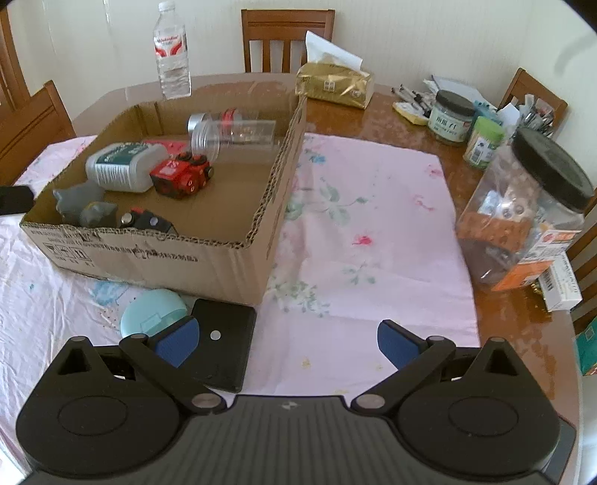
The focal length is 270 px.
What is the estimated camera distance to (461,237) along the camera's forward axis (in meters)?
0.247

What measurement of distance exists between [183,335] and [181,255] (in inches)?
2.62

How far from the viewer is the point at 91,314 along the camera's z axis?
20.6 centimetres

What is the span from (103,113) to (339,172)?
1.866 feet

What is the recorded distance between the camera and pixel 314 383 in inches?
7.15

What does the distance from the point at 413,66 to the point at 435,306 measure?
4.040 feet

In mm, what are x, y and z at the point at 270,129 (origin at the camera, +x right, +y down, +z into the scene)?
(-19, -128, 263)

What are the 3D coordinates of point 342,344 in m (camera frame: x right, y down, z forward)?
(0.040, 0.067, 0.199)

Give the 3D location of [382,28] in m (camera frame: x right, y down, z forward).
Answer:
(0.394, -0.957, 0.827)

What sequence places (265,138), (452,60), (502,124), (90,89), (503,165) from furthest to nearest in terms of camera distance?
(90,89) > (452,60) > (502,124) > (265,138) > (503,165)

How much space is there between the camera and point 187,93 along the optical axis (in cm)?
46.5

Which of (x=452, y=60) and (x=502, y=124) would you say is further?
(x=452, y=60)

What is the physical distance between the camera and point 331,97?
43.0 cm

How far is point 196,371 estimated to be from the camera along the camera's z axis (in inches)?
7.00

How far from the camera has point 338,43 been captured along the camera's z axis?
3.039ft

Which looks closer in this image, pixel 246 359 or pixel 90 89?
pixel 246 359

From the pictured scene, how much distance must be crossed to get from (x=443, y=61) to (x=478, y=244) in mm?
1201

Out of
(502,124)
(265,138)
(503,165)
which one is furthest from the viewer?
(502,124)

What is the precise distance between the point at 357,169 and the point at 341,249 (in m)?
0.127

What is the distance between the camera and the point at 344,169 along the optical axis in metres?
0.319

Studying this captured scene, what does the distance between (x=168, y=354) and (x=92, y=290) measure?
188 mm

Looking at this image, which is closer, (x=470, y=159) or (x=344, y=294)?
(x=344, y=294)

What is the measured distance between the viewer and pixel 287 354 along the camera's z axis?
0.195 metres
